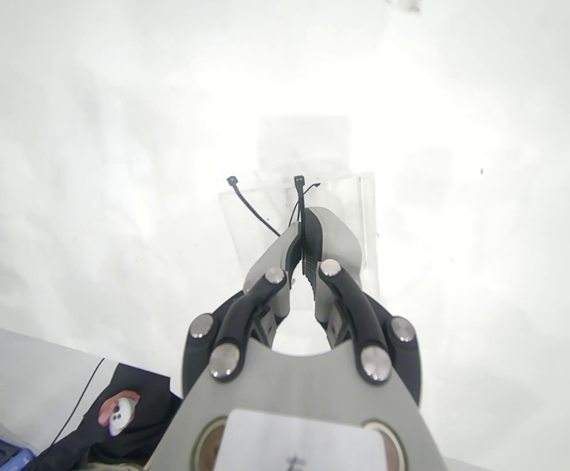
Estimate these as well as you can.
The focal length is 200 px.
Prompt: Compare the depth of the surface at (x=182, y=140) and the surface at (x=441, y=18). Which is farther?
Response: The surface at (x=182, y=140).

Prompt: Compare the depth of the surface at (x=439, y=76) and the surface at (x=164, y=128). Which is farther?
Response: The surface at (x=164, y=128).

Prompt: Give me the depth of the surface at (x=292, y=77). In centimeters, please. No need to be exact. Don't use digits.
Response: Thirteen centimetres.

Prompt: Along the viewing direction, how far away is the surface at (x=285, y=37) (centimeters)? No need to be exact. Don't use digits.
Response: Twelve centimetres.

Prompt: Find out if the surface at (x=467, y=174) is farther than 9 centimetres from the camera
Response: Yes.

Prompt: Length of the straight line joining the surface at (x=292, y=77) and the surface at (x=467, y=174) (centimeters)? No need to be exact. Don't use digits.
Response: Thirteen centimetres.

